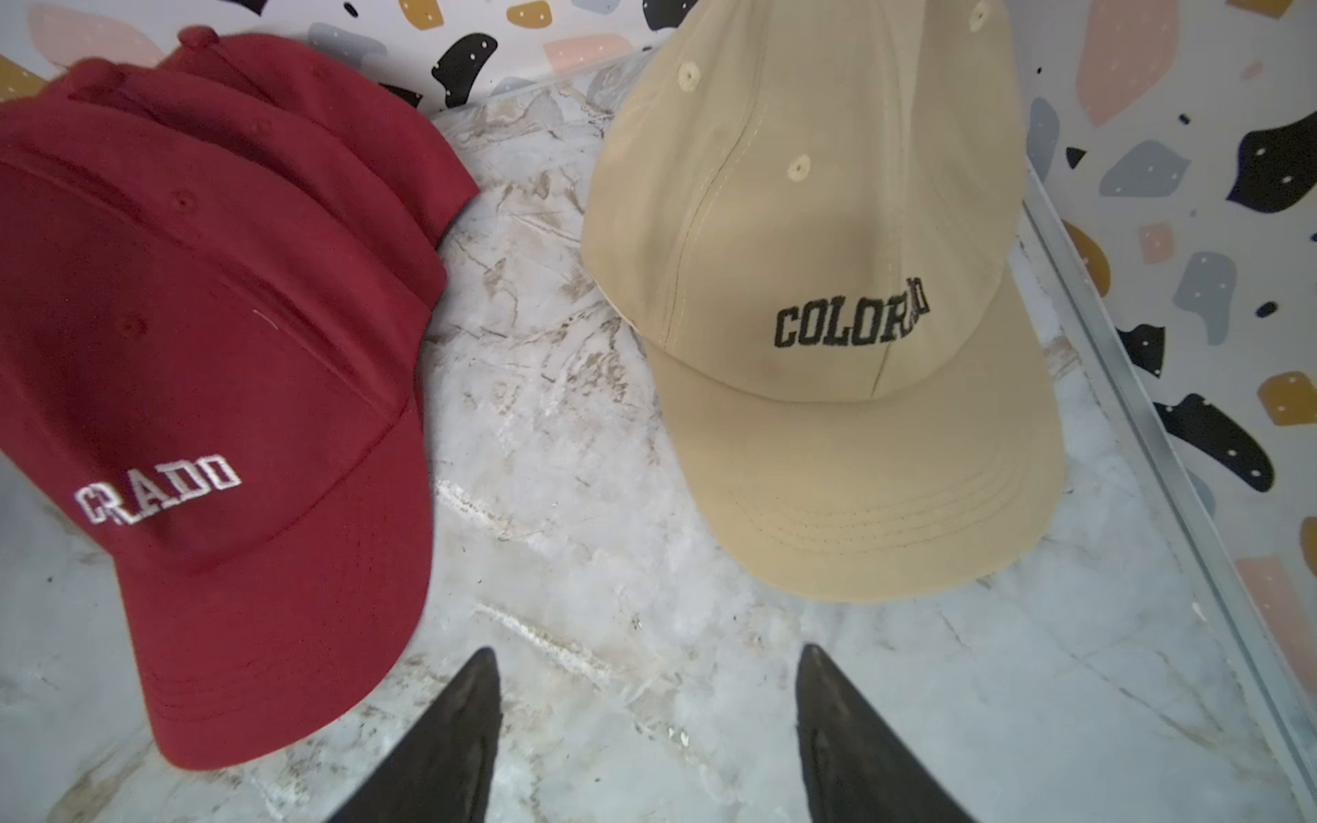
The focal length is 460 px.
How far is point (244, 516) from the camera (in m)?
0.190
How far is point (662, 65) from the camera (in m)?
0.183
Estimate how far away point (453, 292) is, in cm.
26.0
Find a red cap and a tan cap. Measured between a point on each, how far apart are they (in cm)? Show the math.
Red cap: pixel (212, 330), depth ~ 17.8 cm
Tan cap: pixel (807, 190), depth ~ 17.0 cm
Gap in the image plane ~ 23.2 cm
Depth gap = 17.8 - 17.0 = 0.8 cm
Distance = sqrt(gap in the image plane**2 + depth gap**2) = sqrt(23.2**2 + 0.8**2) = 23.2 cm
